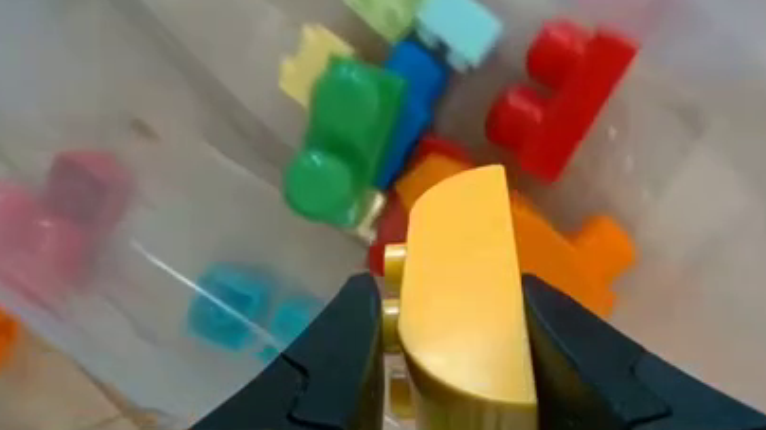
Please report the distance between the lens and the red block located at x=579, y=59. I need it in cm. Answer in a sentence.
From the viewpoint of this photo, the red block located at x=579, y=59 is 24.5 centimetres away.

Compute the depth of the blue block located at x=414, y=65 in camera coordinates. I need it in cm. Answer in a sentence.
From where the picture was taken, the blue block located at x=414, y=65 is about 25.7 centimetres away.

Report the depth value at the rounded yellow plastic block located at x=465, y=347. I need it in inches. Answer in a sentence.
In this image, the depth of the rounded yellow plastic block located at x=465, y=347 is roughly 3.5 inches.

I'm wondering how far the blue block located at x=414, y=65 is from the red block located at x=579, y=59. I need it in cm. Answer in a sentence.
The red block located at x=579, y=59 and the blue block located at x=414, y=65 are 6.6 centimetres apart.

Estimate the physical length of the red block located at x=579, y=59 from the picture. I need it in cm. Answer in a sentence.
From one end to the other, the red block located at x=579, y=59 is roughly 5.8 centimetres.

